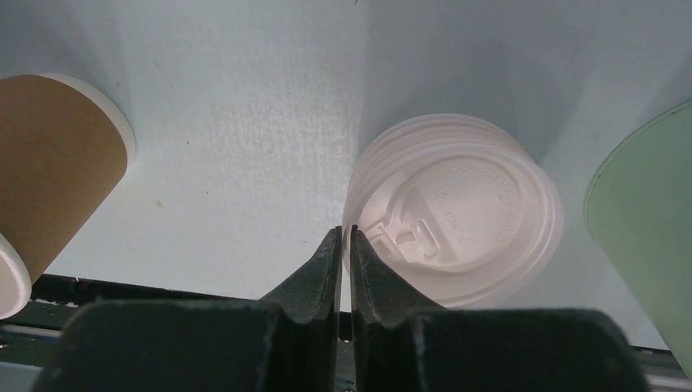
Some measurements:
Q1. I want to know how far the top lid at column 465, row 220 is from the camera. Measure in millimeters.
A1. 164

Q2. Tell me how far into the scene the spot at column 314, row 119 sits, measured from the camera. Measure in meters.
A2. 0.176

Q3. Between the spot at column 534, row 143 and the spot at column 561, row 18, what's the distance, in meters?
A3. 0.055

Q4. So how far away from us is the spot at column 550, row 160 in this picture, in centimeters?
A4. 17.4

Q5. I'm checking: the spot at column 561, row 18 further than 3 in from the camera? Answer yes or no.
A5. Yes

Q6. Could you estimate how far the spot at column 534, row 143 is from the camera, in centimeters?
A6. 17.0

